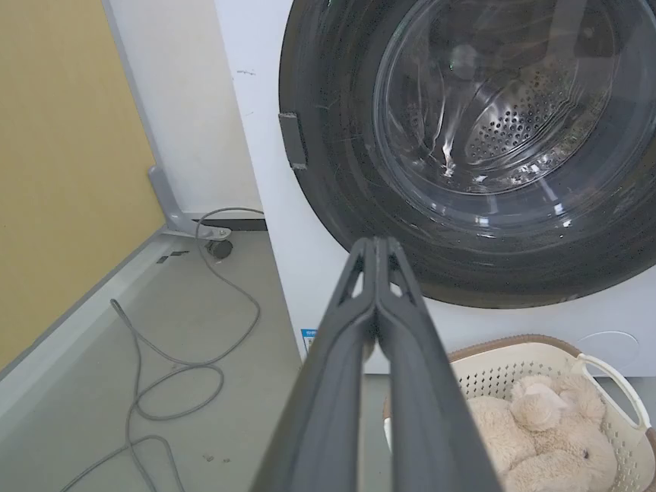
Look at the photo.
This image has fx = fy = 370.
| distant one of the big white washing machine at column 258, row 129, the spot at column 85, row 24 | spot at column 85, row 24 |
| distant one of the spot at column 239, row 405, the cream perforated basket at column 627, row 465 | spot at column 239, row 405 |
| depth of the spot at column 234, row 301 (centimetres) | 95 |
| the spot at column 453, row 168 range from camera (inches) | 18 |
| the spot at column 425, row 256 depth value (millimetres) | 471 |
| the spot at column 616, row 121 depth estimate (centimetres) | 38 |
